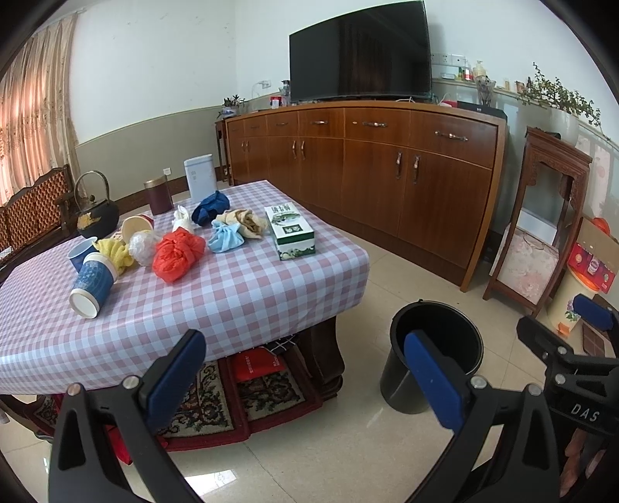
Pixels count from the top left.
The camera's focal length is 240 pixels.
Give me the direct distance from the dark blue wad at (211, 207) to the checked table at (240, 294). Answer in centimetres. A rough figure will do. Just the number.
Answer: 25
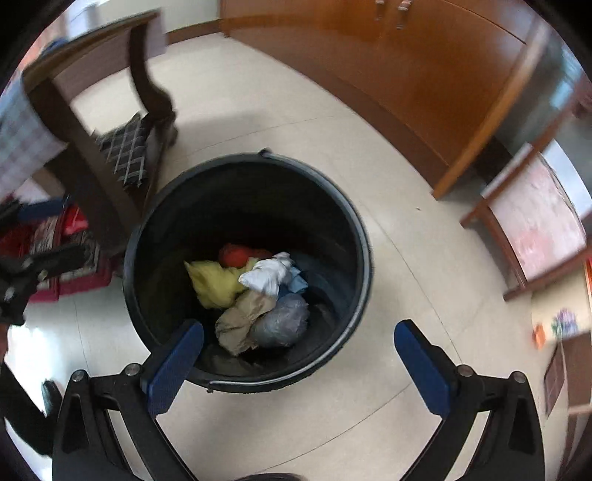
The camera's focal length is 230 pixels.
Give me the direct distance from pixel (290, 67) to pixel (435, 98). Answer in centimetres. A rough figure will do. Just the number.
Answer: 83
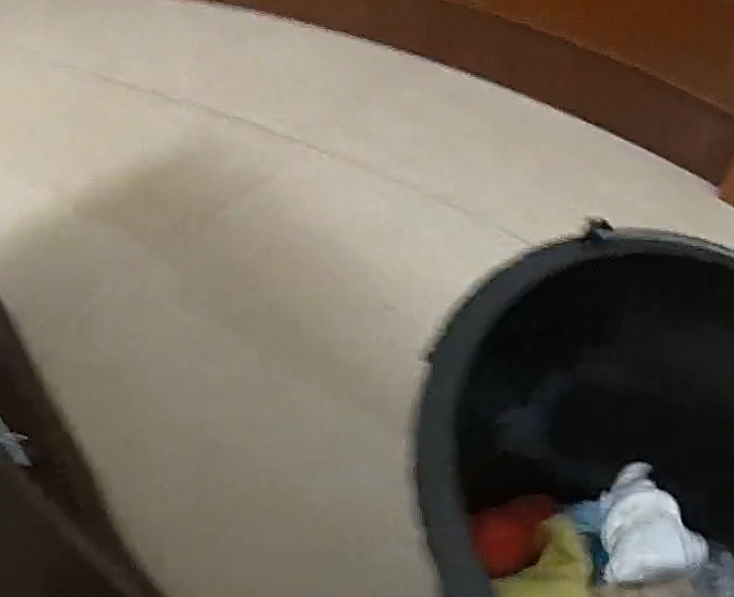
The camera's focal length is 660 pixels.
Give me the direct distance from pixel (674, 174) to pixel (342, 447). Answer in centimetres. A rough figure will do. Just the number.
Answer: 54
